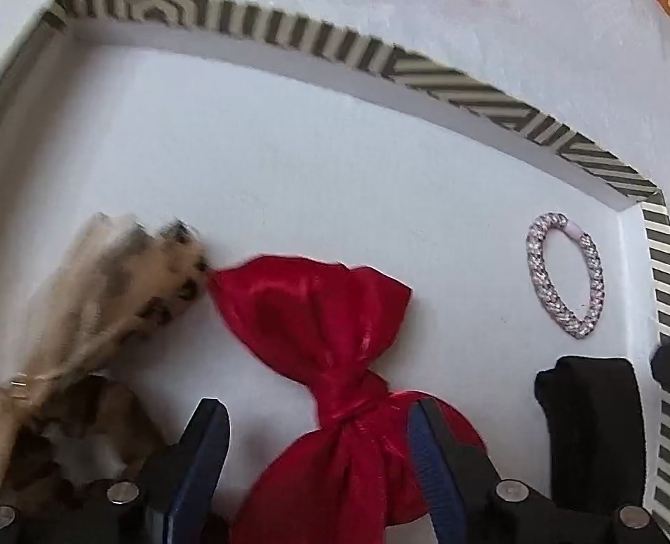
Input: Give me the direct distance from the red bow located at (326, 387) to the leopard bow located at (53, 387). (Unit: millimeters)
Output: 80 millimetres
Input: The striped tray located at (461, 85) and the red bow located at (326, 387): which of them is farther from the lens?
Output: The striped tray
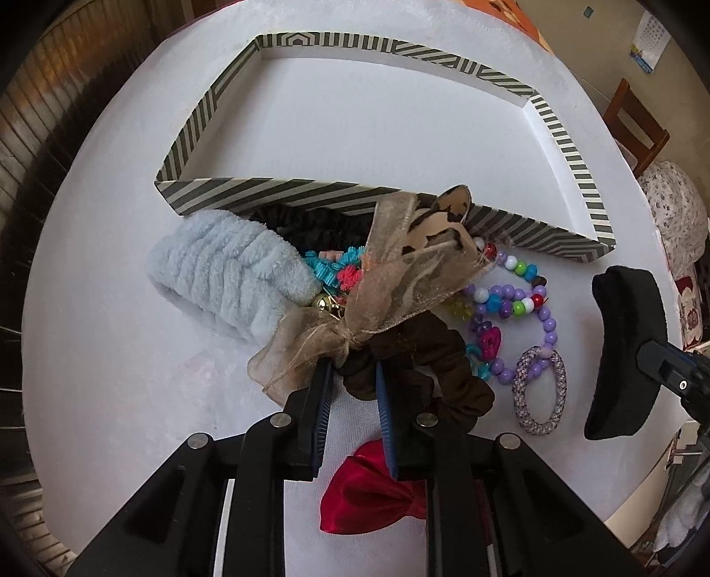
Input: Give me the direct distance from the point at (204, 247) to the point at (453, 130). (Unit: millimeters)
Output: 216 millimetres
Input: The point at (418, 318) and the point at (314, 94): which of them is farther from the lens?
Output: The point at (314, 94)
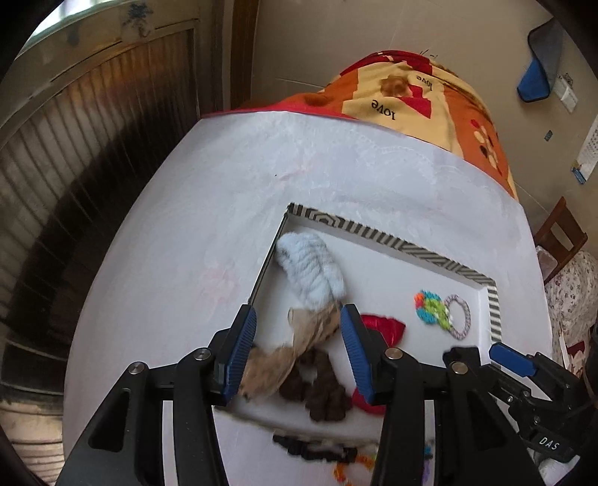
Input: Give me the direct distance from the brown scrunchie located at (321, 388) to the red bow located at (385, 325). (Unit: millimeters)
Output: 94 millimetres
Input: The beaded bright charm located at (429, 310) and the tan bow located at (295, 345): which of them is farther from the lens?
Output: The beaded bright charm
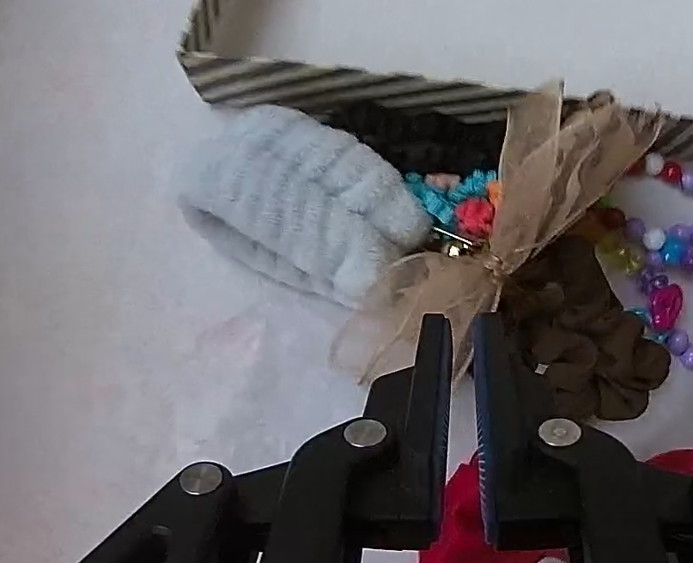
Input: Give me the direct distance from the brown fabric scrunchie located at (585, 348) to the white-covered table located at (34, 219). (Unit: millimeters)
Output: 226 millimetres
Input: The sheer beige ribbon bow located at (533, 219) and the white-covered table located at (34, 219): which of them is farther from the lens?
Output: The white-covered table
